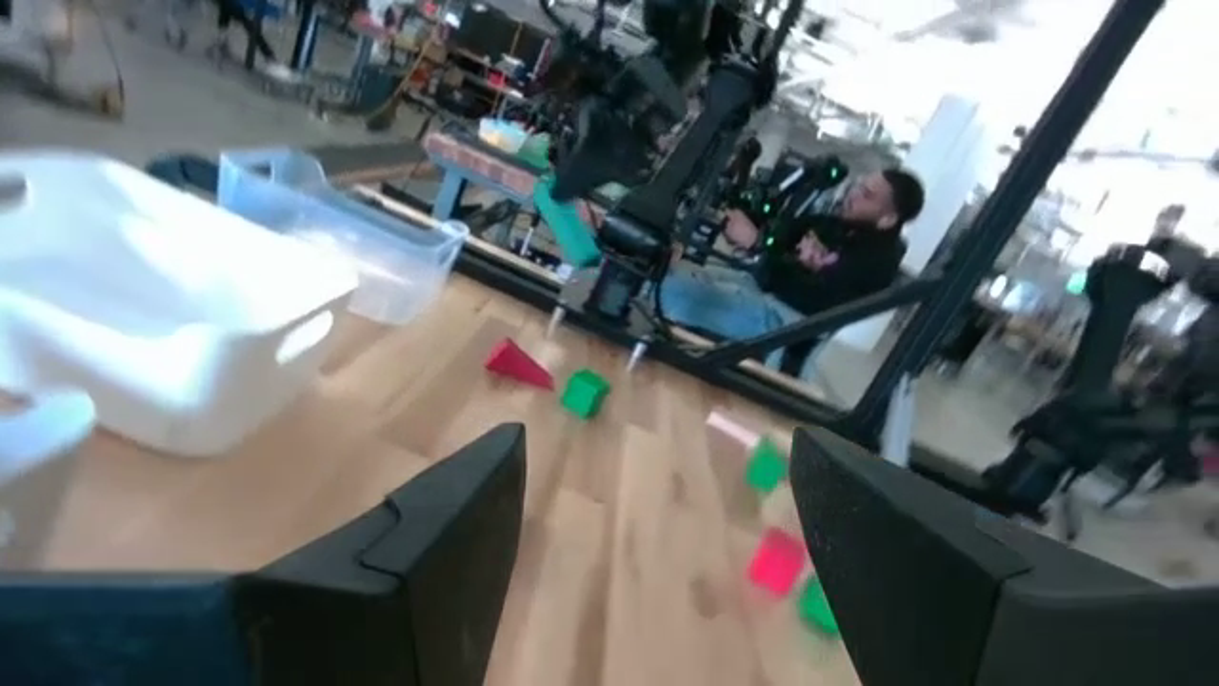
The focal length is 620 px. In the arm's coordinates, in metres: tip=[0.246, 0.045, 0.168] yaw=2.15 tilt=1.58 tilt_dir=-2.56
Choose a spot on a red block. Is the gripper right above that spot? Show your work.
Red block: at (781, 555)
Spot straight below the gripper: below the picture
Gap right in the picture ≈ 0.192 m
Gap up in the picture ≈ 0.259 m
Picture right, in the arm's axes = (cos(yaw), sin(yaw)) = (cos(2.15), sin(2.15)) = (-0.547, 0.837)
Picture up, in the arm's axes = (-sin(yaw), cos(yaw)) = (-0.837, -0.547)
Move = gap right × picture right + gap up × picture up = 0.192 × (-0.547, 0.837) + 0.259 × (-0.837, -0.547) = (-0.322, 0.019) m
New position = tip + move = (0.246, 0.045) + (-0.322, 0.019) = (-0.076, 0.064) m
Length of the move = √((-0.322)² + 0.019²) = 0.323 m
Lined up (within 0.02 m)? 0.323 ≥ 0.02, so no
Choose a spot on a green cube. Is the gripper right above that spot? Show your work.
Green cube: at (585, 391)
Spot straight below the gripper: below the picture
Gap right in the picture ≈ 0.039 m
Gap up in the picture ≈ 0.410 m
Picture right, in the arm's axes = (cos(yaw), sin(yaw)) = (cos(2.15), sin(2.15)) = (-0.547, 0.837)
Picture up, in the arm's axes = (-sin(yaw), cos(yaw)) = (-0.837, -0.547)
Move = gap right × picture right + gap up × picture up = 0.039 × (-0.547, 0.837) + 0.410 × (-0.837, -0.547) = (-0.365, -0.192) m
New position = tip + move = (0.246, 0.045) + (-0.365, -0.192) = (-0.119, -0.147) m
Length of the move = √((-0.365)² + (-0.192)²) = 0.412 m
Lined up (within 0.02 m)? 0.412 ≥ 0.02, so no
